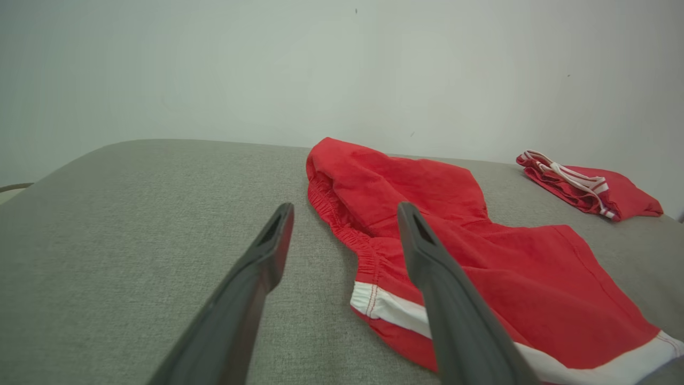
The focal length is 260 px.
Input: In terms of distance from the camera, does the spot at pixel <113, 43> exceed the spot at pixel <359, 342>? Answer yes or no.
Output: Yes
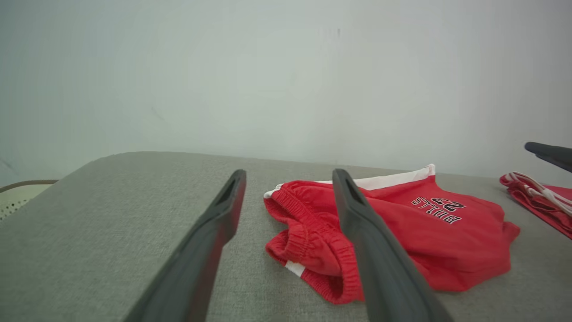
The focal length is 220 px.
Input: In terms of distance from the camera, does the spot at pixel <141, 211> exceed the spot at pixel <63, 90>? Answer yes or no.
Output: No
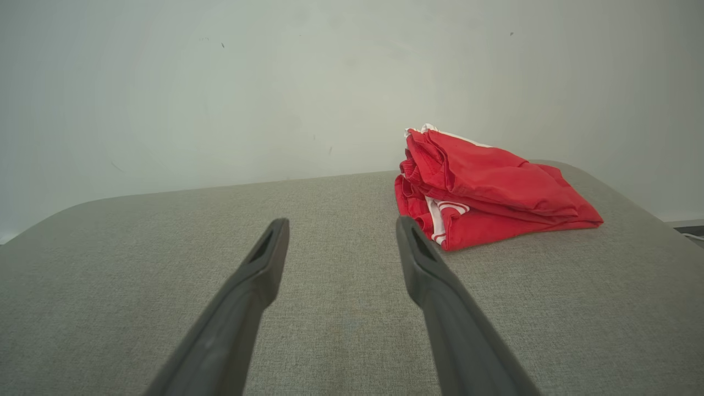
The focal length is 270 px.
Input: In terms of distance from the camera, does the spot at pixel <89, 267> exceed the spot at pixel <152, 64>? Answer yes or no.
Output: No
